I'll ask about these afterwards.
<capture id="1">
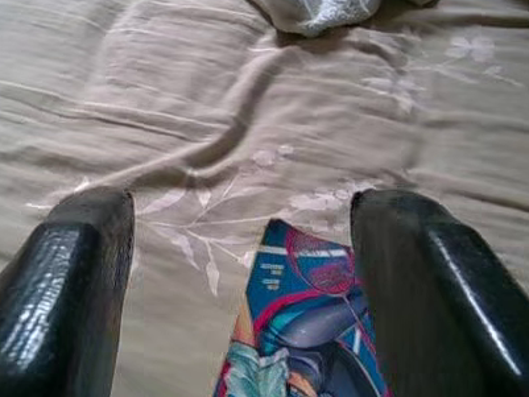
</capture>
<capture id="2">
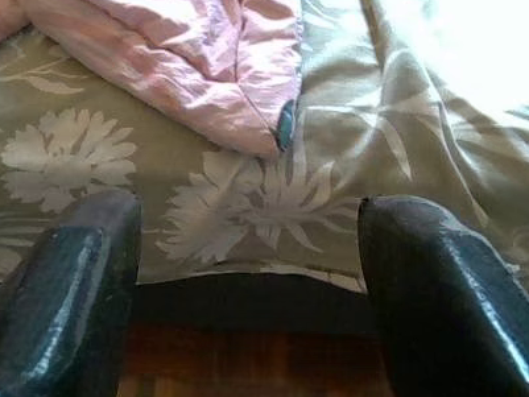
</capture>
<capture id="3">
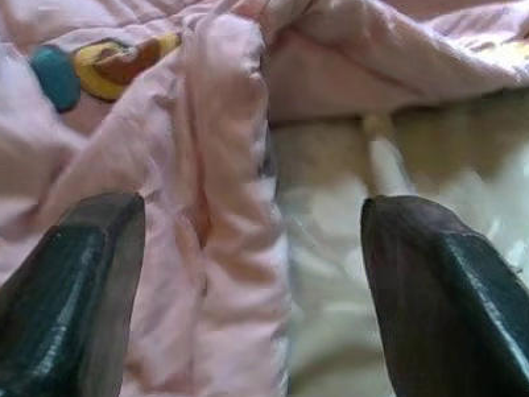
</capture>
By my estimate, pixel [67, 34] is 34 centimeters from the camera.
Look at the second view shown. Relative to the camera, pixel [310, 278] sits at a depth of 53 centimeters.
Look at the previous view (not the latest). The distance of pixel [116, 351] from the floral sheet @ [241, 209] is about 35 centimeters.
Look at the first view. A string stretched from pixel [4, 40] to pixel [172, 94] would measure 18 centimeters.
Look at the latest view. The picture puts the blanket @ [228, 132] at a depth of 29 centimeters.
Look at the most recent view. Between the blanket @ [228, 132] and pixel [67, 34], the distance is 14 centimeters.
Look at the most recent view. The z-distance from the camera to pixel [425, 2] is 41 centimeters.
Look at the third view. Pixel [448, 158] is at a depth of 37 centimeters.
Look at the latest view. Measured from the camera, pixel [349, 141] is 36 centimeters away.
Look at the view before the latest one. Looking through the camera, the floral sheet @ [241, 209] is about 43 centimeters away.
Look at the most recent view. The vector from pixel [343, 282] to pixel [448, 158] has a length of 12 centimeters.
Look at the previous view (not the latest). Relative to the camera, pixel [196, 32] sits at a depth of 40 centimeters.
